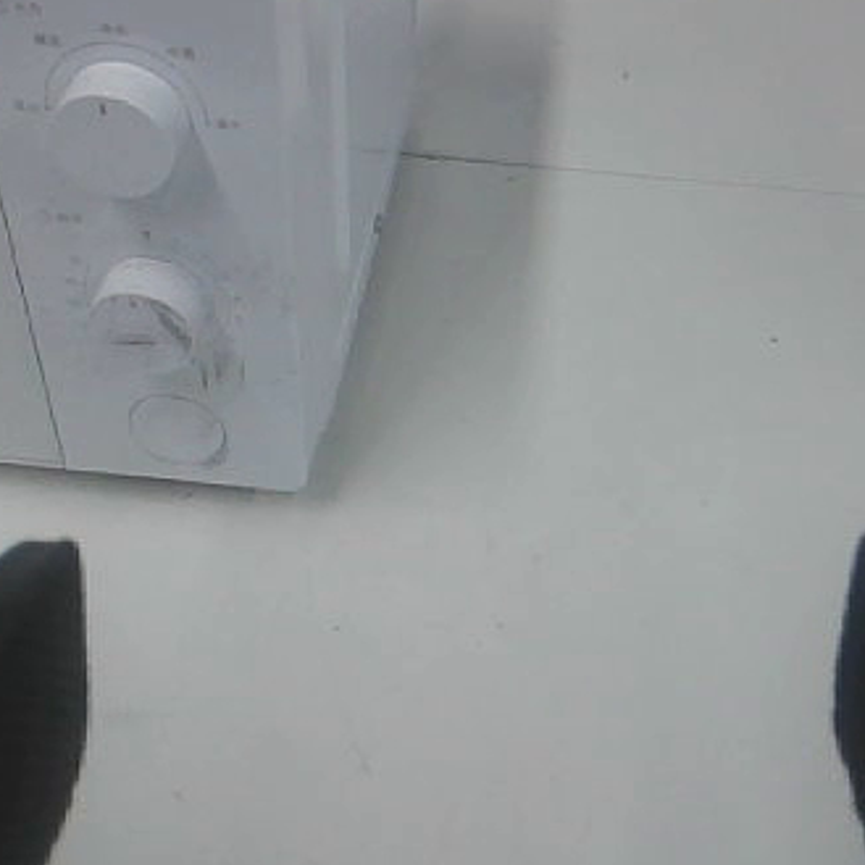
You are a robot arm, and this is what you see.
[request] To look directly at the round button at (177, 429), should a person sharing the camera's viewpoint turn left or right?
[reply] Left
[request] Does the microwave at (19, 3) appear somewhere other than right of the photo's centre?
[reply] Yes
